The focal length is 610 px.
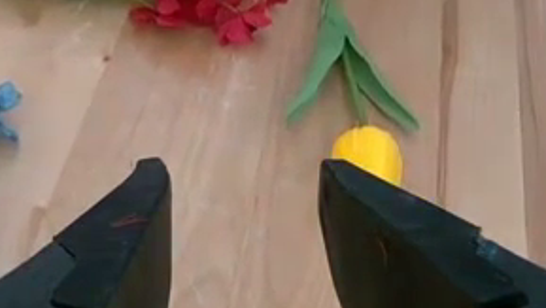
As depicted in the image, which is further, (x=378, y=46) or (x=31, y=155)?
(x=378, y=46)

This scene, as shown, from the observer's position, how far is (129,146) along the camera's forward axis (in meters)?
0.309

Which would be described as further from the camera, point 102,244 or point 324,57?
point 324,57

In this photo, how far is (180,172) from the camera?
12.17 inches

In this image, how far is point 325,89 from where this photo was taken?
0.351m

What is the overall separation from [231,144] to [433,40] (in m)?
0.150

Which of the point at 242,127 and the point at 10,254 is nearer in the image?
the point at 10,254

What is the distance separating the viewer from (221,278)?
290 millimetres

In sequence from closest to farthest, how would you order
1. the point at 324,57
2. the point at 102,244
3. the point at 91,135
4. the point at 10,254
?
the point at 102,244 → the point at 10,254 → the point at 91,135 → the point at 324,57

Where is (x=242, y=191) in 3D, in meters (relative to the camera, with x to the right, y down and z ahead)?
(-0.016, 0.019, 0.312)

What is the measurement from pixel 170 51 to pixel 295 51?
7.3 centimetres

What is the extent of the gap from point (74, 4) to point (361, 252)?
11.76 inches

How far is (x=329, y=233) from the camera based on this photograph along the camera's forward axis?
10.3 centimetres

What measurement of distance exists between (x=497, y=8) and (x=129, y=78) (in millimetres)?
245

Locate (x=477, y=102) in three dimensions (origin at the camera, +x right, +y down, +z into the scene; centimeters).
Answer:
(11.6, -3.0, 37.1)

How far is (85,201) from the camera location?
0.955 feet

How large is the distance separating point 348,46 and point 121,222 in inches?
11.71

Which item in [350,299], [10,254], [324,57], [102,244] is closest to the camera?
[102,244]

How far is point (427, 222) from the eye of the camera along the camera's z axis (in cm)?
8.3

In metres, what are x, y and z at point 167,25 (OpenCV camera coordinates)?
(-0.060, -0.072, 0.336)

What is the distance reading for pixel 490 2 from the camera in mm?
414

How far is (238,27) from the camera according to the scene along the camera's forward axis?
34.9cm

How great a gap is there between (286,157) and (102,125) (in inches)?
3.83
